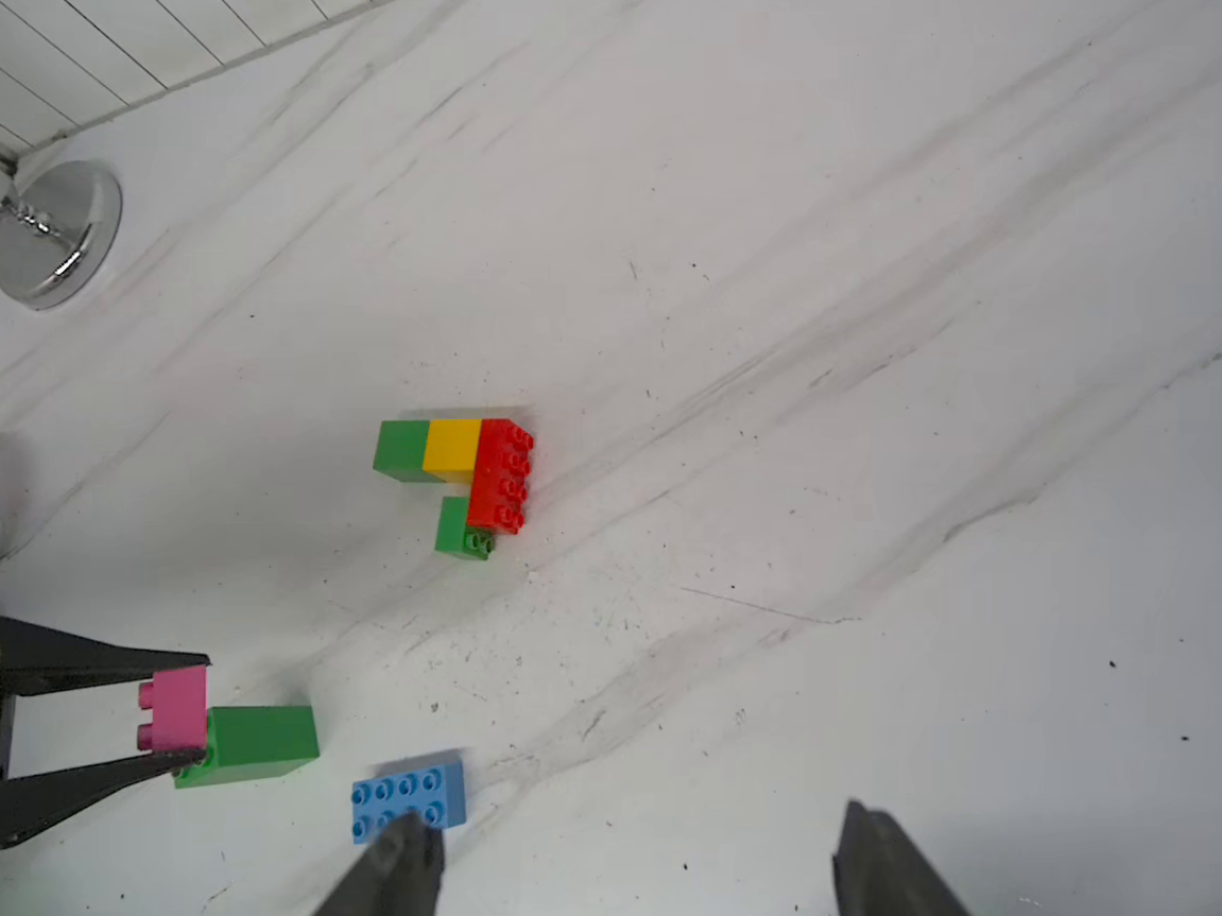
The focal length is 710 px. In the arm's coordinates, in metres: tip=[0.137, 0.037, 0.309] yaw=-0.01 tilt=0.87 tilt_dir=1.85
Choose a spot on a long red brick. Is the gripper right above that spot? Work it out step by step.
Long red brick: at (500, 473)
Where the gripper would land: (836, 768)
Gap right in the image ≈ -0.183 m
Gap up in the image ≈ 0.152 m
Image right, in the arm's axes = (cos(yaw), sin(yaw)) = (cos(-0.01), sin(-0.01)) = (1.000, -0.010)
Image up, in the arm's axes = (-sin(yaw), cos(yaw)) = (0.010, 1.000)
Move = gap right × image right + gap up × image up = -0.183 × (1.000, -0.010) + 0.152 × (0.010, 1.000) = (-0.181, 0.154) m
Target = tip + move = (0.137, 0.037) + (-0.181, 0.154) = (-0.044, 0.191) m
Distance to move = √((-0.181)² + 0.154²) = 0.238 m
Lined up (within 0.02 m)? 0.238 ≥ 0.02, so no
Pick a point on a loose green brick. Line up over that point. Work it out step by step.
Loose green brick: at (256, 745)
Where the gripper would land: (836, 768)
Gap right in the image ≈ -0.323 m
Gap up in the image ≈ 0.007 m
Image right, in the arm's axes = (cos(yaw), sin(yaw)) = (cos(-0.01), sin(-0.01)) = (1.000, -0.010)
Image up, in the arm's axes = (-sin(yaw), cos(yaw)) = (0.010, 1.000)
Move = gap right × image right + gap up × image up = -0.323 × (1.000, -0.010) + 0.007 × (0.010, 1.000) = (-0.323, 0.010) m
Target = tip + move = (0.137, 0.037) + (-0.323, 0.010) = (-0.186, 0.047) m
Distance to move = √((-0.323)² + 0.010²) = 0.323 m
Lined up before the move (within 0.02 m)? 0.323 ≥ 0.02, so no
